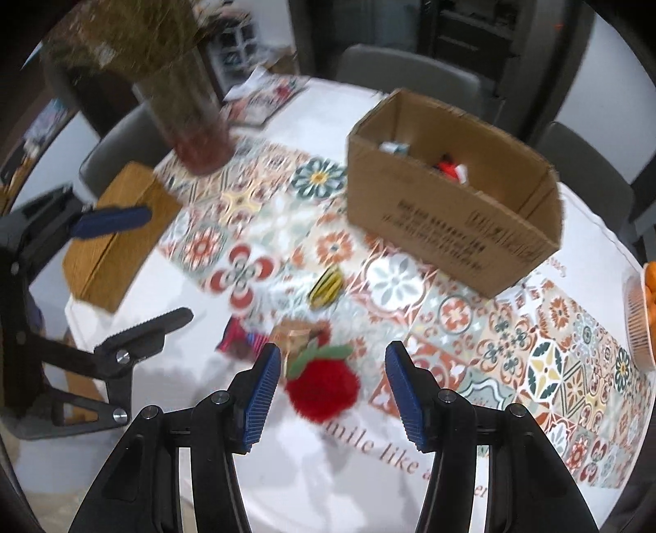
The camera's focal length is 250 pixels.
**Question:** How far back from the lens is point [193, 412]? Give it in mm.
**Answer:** The camera sees point [193, 412] at a depth of 69 millimetres.

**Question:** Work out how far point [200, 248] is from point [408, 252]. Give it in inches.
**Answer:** From point [200, 248] to point [408, 252] it is 12.3 inches.

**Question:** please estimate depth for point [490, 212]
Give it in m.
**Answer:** The distance between the lens and point [490, 212] is 0.183 metres.

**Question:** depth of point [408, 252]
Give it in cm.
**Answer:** Point [408, 252] lies at roughly 32.8 centimetres from the camera.

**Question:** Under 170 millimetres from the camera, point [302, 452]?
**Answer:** No

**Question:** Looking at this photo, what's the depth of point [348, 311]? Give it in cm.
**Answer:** The depth of point [348, 311] is 30.9 centimetres.

